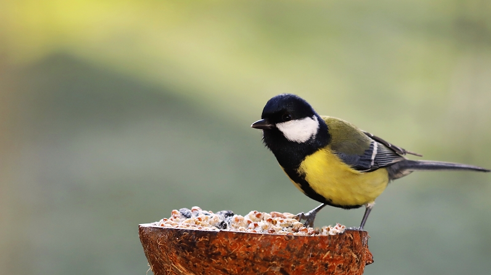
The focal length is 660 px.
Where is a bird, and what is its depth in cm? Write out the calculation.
Pixel: (335, 156)
Edge pixels: (252, 127), (489, 171)
Size in pixels = sqrt((489 - 252)^2 + (171 - 127)^2) = 241 px
Real size ≈ 15.0 cm
Distance from the camera = focal length * real size / size in pixels = 660 * 15.0 / 241 = 41.1 cm
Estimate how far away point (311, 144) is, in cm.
40.1
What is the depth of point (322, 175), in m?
0.400
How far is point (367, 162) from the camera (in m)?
0.424
